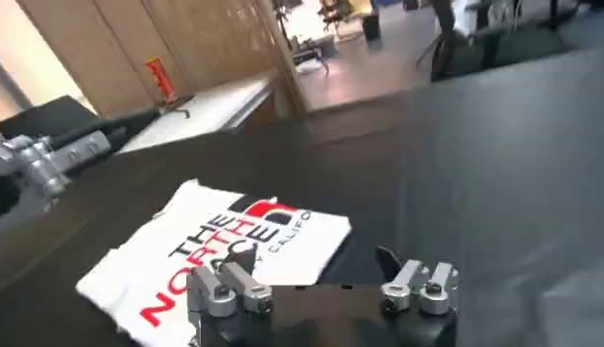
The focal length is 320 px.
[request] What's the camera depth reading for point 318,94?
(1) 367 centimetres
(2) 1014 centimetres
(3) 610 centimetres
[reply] 1
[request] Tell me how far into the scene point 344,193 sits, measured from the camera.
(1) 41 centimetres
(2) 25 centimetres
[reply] 1
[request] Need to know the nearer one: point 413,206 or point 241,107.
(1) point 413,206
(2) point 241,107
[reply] 1
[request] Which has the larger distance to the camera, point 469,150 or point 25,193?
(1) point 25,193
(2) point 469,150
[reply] 2
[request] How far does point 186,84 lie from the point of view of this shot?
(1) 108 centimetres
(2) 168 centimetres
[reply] 2
